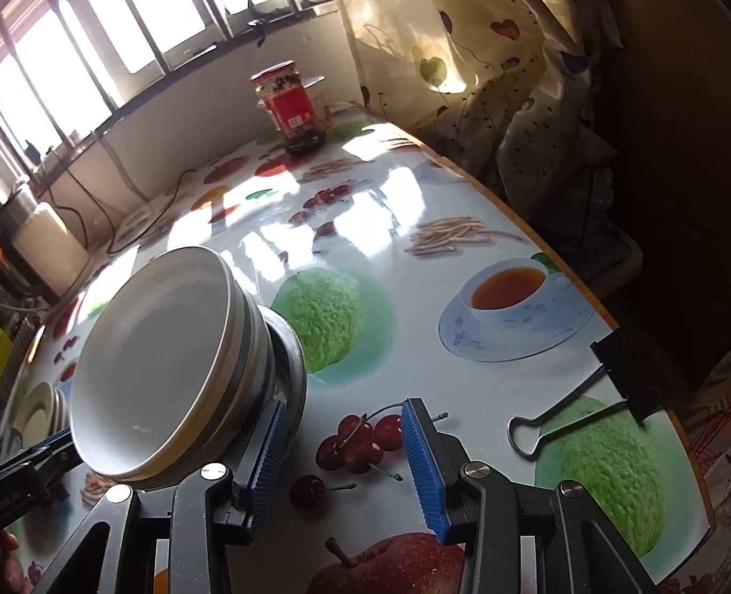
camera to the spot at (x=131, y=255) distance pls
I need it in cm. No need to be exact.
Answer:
Around 41 cm.
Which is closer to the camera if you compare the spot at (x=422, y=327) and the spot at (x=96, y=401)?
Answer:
The spot at (x=96, y=401).
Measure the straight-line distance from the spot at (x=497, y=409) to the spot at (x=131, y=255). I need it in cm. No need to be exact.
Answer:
Around 52 cm.
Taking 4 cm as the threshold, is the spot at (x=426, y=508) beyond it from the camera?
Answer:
Yes.
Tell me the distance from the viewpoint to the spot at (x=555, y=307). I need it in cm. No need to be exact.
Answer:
Around 17 cm.
